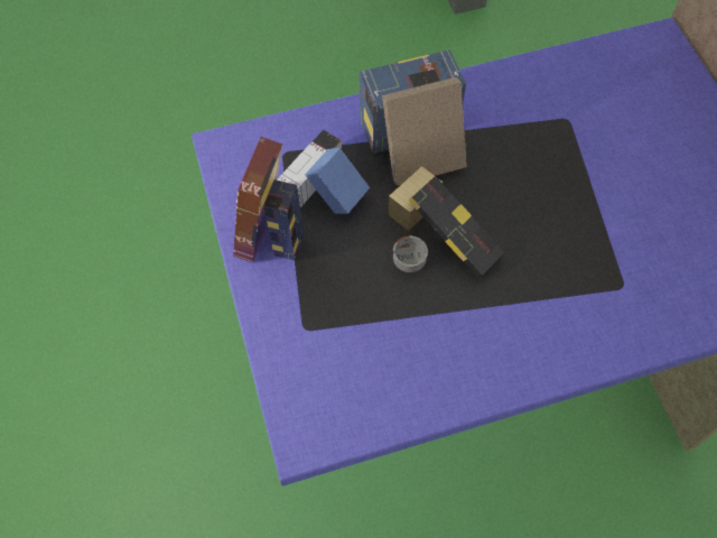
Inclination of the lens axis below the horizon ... 62 degrees
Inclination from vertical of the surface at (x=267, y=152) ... 79 degrees
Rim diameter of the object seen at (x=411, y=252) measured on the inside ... 4 centimetres
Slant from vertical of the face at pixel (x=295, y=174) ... 90 degrees
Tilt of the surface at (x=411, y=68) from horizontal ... 0 degrees
